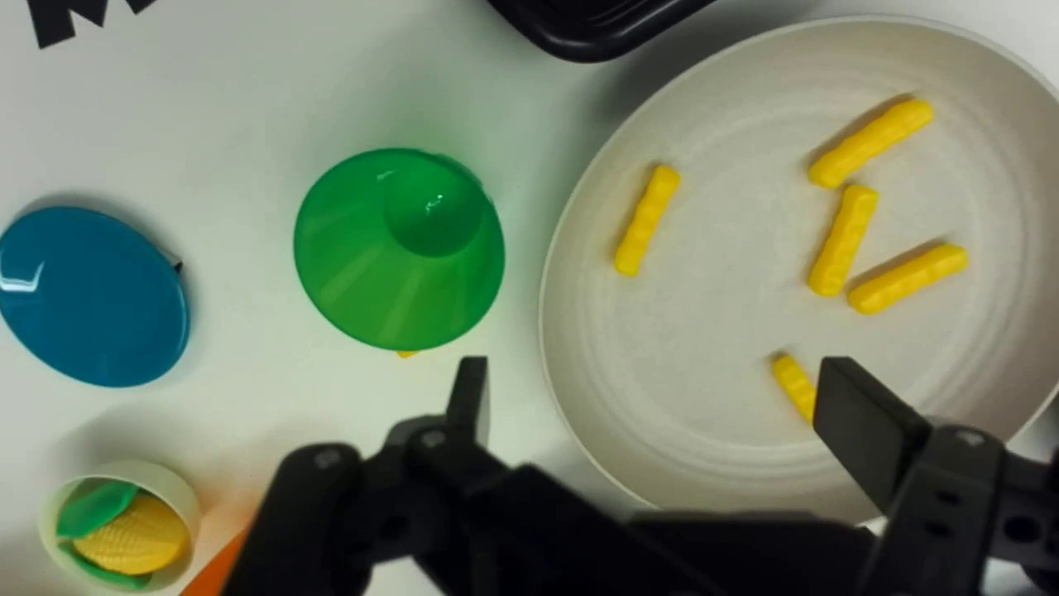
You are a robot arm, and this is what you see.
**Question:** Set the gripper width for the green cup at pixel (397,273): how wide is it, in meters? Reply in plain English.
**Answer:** Width-wise, the green cup at pixel (397,273) comes in at 0.094 meters.

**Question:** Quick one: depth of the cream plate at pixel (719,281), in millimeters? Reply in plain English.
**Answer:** The estimated depth of the cream plate at pixel (719,281) from the camera is 303 millimeters.

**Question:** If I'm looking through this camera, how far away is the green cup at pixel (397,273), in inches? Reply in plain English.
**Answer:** In this image, the depth of the green cup at pixel (397,273) is roughly 11.1 inches.

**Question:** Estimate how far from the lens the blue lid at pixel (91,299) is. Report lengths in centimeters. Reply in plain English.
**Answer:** From the viewpoint of this photo, the blue lid at pixel (91,299) is 30.6 centimeters away.

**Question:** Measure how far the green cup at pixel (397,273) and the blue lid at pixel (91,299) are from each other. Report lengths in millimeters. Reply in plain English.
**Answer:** The green cup at pixel (397,273) and the blue lid at pixel (91,299) are 162 millimeters apart.

